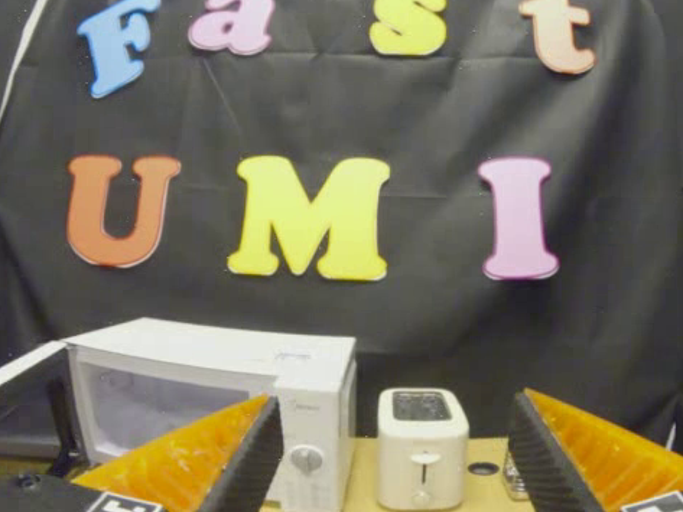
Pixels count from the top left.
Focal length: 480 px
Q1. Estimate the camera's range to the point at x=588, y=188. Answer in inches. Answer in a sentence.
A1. The depth of the point at x=588, y=188 is 38 in.

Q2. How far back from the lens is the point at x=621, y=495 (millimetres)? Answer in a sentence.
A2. The estimated depth of the point at x=621, y=495 from the camera is 81 mm.

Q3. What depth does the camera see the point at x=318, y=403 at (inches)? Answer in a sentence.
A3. The point at x=318, y=403 is at a depth of 22 in.

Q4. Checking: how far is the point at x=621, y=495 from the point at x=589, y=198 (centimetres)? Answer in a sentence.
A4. Measured point to point, the point at x=621, y=495 and the point at x=589, y=198 are 105 cm apart.

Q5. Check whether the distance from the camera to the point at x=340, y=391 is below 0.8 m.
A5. yes

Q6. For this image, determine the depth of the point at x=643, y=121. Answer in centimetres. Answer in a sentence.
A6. The point at x=643, y=121 lies at roughly 92 cm from the camera.

